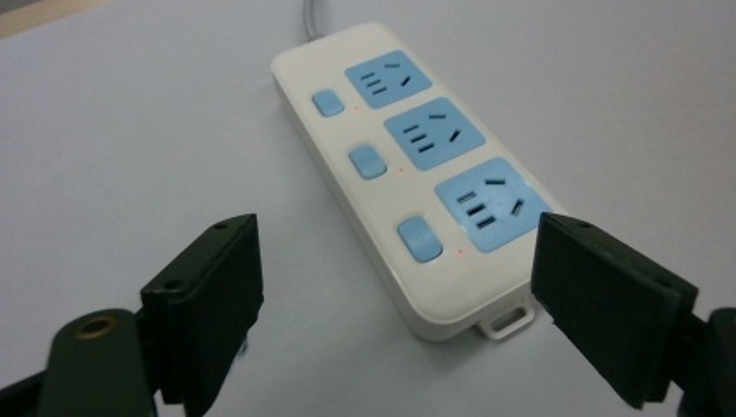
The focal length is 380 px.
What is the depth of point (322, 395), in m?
0.14
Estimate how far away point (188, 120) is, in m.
0.22
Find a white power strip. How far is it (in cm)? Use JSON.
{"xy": [443, 200], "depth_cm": 14.8}
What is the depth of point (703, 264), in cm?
15.9
